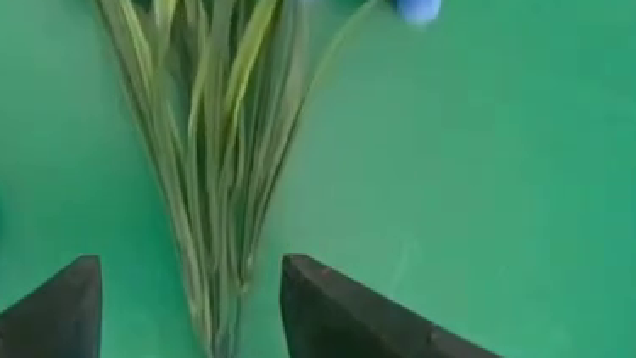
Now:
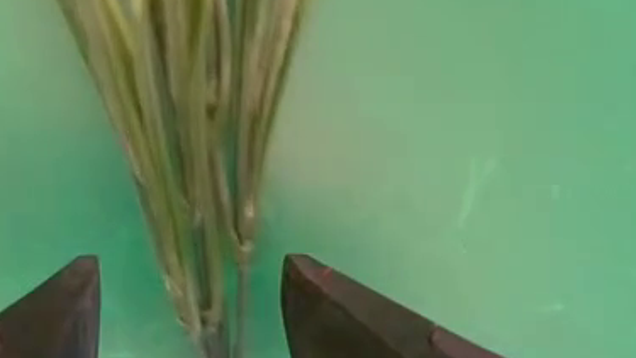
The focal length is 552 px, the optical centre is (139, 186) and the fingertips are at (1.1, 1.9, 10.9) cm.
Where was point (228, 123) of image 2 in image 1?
[239, 200]
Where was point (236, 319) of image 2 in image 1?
[234, 337]
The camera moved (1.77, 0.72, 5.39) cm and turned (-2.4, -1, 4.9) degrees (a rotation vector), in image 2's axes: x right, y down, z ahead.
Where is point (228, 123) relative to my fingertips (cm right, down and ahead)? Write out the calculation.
Match in image 1: (239, 200)
Lens distortion: small
Without the rotation = (239, 200) rotated by (2.4, 1, -4.9) degrees = (249, 168)
Shift in y = 168 - 123 = 45 px
Pixels from centre = 168 - 186 = -18 px
Depth = (focal length * move down - pixels from centre * move ahead) / shift = (552 * 0.72 - (-18) * 5.39) / 45 = (397.44 - (-97.02)) / 45 = 494.46 / 45 = 11.0 cm
Right of the camera = (x - centre x) * depth / focal length = (228 - 139) * 11.0 / 552 = 1.8 cm
Down from the camera = (y - centre y) * depth / focal length = (123 - 186) * 11.0 / 552 = -1.3 cm
Offset = (right, down, depth) - fingertips = (1.8, -1.3, 11.0) - (1.1, 1.9, 10.9) = (0.7, -3.2, 0.1) cm
Between the fingers? no
